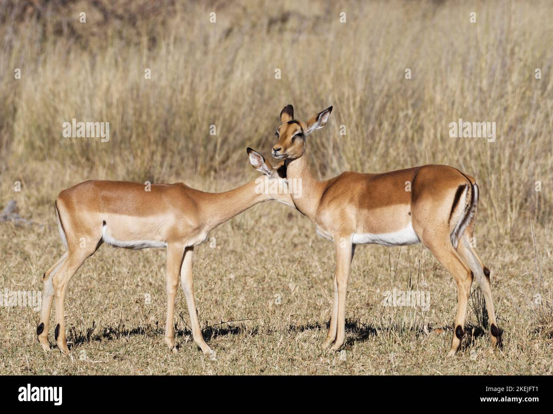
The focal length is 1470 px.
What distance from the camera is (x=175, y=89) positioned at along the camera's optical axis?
2200 centimetres

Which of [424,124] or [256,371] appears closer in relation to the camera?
[256,371]

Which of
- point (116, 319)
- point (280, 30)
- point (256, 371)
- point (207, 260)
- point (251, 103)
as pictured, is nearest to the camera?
point (256, 371)

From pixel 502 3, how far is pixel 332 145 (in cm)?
303

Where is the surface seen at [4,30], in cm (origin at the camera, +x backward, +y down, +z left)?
(-2662, -319, 491)

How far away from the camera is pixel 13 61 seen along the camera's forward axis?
23.4 meters

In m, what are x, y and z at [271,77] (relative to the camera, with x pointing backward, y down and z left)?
(-23.28, -2.05, 0.08)

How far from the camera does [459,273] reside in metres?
9.85

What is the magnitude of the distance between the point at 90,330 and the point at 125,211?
4.25 ft

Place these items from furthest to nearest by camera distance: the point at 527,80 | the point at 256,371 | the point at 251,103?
the point at 251,103 → the point at 527,80 → the point at 256,371

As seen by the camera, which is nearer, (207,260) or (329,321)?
(329,321)

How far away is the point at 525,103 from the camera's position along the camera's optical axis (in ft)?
60.4

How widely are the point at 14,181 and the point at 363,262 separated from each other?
7531 millimetres

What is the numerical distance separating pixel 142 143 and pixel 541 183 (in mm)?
6210

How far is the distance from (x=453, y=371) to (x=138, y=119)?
12486mm

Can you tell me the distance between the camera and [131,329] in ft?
37.9

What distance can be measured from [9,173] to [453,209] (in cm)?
1256

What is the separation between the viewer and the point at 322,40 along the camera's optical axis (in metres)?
23.3

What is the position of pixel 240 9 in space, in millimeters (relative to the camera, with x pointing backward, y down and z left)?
(-33939, -4553, 820)

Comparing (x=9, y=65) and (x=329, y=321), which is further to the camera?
(x=9, y=65)

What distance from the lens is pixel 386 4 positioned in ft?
104

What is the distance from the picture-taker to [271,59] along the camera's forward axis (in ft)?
78.3

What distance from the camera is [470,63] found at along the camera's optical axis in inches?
739
